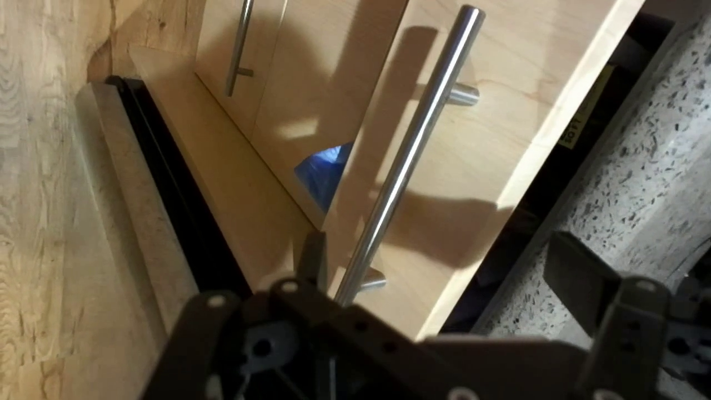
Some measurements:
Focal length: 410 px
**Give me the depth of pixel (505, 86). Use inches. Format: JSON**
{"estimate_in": 7.8}

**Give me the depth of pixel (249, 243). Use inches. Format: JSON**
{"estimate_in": 15.1}

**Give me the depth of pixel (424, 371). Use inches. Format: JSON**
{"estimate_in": 3.0}

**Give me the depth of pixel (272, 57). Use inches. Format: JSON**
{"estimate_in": 20.6}

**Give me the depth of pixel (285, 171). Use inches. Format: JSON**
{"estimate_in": 19.3}

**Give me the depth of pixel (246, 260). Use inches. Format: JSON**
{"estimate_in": 14.4}

